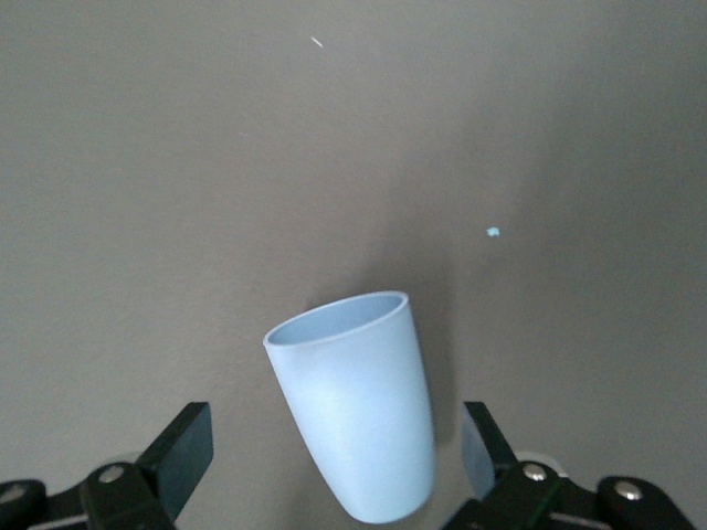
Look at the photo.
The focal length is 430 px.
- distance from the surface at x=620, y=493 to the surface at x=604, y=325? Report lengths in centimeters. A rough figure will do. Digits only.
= 19
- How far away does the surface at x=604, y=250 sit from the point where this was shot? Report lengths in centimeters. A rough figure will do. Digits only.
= 26
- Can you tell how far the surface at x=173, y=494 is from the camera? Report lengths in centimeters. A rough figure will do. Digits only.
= 12
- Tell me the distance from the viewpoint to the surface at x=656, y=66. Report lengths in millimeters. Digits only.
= 254
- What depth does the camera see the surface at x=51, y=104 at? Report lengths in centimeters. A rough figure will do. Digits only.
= 27
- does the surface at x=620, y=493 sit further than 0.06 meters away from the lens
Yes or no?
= yes
